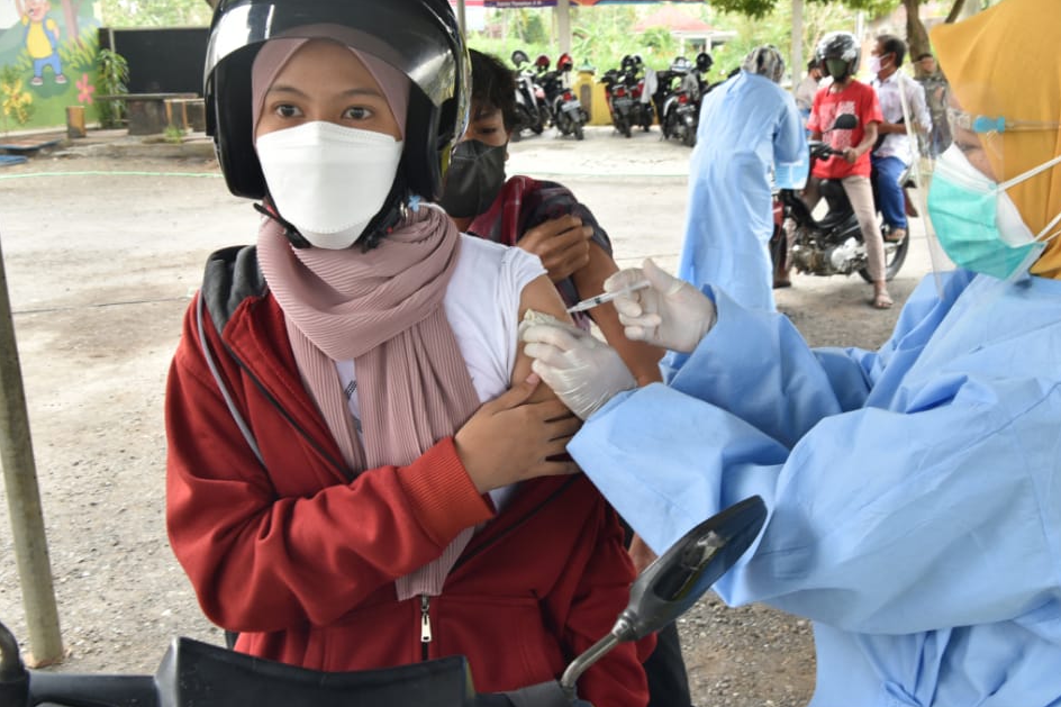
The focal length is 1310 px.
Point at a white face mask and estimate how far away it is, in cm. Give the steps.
Pixel: (329, 178)
Opposite edges: (260, 166), (392, 186)
Apparent size = √((392 − 260)² + (186 − 166)²) = 134 px
True size ≈ 14.4 cm
Distance from the camera = focal length × true size / apparent size = 1310 × 14.4 / 134 = 140.8 cm
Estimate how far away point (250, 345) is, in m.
1.383
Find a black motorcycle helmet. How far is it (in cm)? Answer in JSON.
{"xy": [361, 8], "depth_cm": 138.5}
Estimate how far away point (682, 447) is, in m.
1.393
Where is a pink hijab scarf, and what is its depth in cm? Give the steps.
Pixel: (381, 346)
Opposite edges: (320, 36), (441, 588)
Apparent size = √((441 − 320)² + (588 − 36)²) = 565 px
True size ≈ 61.4 cm
Distance from the camera = focal length × true size / apparent size = 1310 × 61.4 / 565 = 142.4 cm
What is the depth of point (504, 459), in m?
1.373
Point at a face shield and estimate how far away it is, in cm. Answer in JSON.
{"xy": [988, 186], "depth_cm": 145.9}
